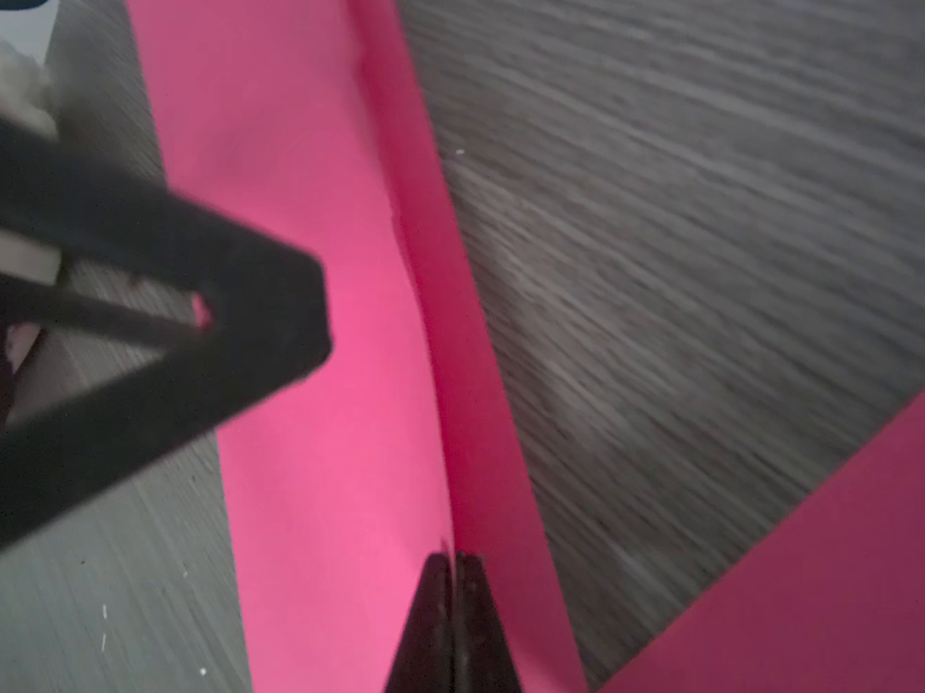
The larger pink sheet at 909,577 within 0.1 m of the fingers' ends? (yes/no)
Yes
